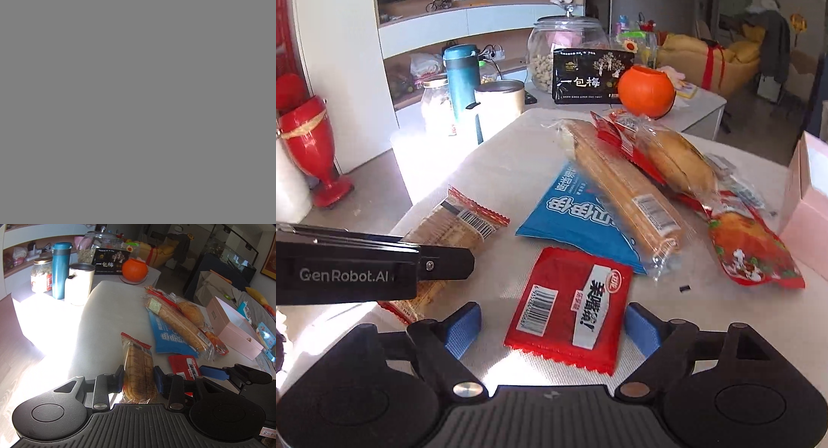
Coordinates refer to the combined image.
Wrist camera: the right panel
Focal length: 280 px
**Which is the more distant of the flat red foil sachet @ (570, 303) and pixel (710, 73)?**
pixel (710, 73)

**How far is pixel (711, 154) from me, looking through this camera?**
0.303m

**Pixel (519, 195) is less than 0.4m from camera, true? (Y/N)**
Y

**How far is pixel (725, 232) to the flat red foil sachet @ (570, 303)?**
0.125m

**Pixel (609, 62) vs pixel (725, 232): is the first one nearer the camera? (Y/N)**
N

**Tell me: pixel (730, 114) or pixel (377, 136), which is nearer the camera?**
pixel (377, 136)

